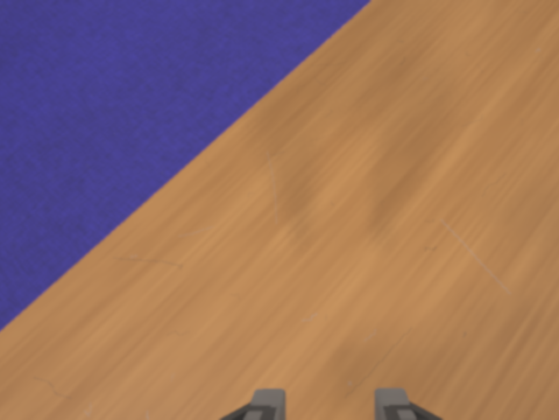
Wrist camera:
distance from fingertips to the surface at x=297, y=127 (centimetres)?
That's about 14.8 cm.
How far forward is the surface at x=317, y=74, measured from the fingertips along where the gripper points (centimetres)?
That'd be 12.2 cm.
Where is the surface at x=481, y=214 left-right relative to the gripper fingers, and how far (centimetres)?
I'd say 7.3 cm to the right.
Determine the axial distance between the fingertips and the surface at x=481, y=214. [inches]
Roughly 3.3 in ahead of the tips.
